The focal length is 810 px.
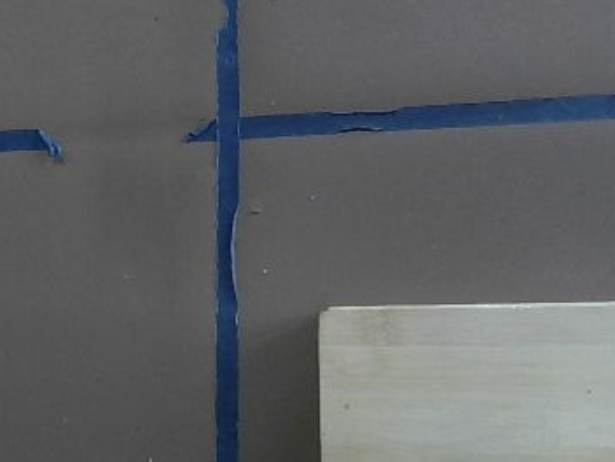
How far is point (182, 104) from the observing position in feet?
1.191

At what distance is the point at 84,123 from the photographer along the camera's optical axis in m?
0.368

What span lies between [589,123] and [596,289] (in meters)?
0.068

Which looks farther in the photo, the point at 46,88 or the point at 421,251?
the point at 46,88

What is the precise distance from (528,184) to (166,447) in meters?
0.190

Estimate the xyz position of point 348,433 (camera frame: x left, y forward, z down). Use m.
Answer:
(-0.016, 0.322, 0.080)

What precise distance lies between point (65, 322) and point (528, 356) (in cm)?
19.9

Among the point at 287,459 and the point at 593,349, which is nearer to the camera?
the point at 593,349

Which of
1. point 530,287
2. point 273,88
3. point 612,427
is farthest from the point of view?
point 273,88

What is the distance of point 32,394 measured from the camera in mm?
359

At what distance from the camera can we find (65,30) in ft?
1.226

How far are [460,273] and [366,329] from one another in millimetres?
47

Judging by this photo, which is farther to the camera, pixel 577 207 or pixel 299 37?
pixel 299 37

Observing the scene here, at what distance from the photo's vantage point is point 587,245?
0.335 metres

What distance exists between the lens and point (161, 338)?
0.354 m

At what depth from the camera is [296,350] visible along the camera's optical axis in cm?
34.5

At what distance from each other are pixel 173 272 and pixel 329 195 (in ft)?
0.252

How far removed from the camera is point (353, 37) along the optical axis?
355 mm

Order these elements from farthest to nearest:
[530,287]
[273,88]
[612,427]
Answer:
[273,88]
[530,287]
[612,427]

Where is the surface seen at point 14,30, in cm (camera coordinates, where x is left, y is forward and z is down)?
(14.0, 37.7, -9.6)

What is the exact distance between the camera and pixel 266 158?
35.5 cm

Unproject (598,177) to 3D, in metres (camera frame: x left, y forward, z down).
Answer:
(-0.118, 0.337, -0.022)

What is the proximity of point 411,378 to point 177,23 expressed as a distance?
189mm
